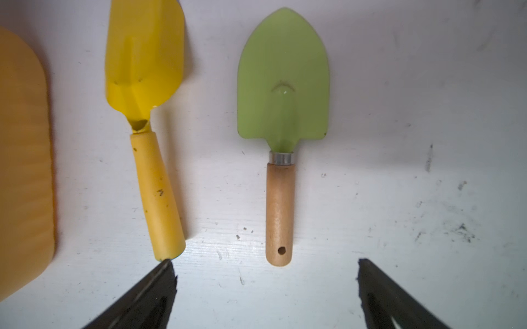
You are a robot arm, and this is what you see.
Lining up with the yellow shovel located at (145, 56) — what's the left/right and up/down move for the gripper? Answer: left by 8.3 cm and up by 9.2 cm
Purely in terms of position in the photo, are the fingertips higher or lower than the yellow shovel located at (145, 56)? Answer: lower
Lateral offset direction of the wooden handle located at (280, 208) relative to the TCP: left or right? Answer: right
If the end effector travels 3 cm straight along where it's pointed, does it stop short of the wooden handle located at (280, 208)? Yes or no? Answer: yes
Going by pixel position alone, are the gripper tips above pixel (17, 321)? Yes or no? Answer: yes
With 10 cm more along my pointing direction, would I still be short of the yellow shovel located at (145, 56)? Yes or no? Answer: no
